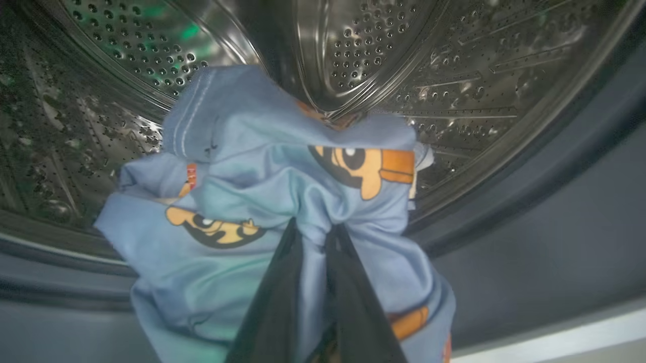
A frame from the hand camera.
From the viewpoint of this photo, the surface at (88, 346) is 12.0cm away.
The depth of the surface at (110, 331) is 13.2cm.
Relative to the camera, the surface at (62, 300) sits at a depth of 12.5cm.
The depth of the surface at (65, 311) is 12.3cm.
